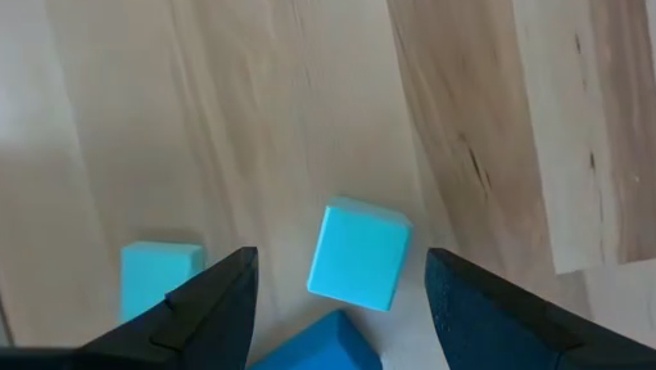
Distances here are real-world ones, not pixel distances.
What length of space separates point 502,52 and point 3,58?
192 millimetres

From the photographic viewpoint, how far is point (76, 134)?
16.2 cm

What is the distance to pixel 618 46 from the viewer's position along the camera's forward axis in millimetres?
149

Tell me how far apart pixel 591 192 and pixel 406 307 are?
80 mm

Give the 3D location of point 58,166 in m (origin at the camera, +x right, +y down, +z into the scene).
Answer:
(-0.109, -0.008, 0.163)

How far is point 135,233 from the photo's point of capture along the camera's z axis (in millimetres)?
164

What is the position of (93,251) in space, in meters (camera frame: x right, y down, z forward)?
(-0.097, 0.027, 0.166)

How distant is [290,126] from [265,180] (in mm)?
23

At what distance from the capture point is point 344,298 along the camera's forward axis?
136mm

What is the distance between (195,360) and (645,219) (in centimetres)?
16.4

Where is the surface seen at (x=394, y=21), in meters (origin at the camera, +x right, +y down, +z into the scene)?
(0.024, -0.059, 0.152)

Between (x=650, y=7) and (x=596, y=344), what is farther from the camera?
(x=650, y=7)

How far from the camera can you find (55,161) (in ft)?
0.535

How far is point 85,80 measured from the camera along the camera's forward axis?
15.9 cm

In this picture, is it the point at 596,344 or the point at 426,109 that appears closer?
the point at 596,344

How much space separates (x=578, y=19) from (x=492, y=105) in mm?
40

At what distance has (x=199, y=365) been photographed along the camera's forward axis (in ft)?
0.200

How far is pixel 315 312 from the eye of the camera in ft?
0.536

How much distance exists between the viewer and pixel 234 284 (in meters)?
0.080

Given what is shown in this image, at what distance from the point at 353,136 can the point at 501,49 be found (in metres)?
0.060

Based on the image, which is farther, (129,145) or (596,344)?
(129,145)
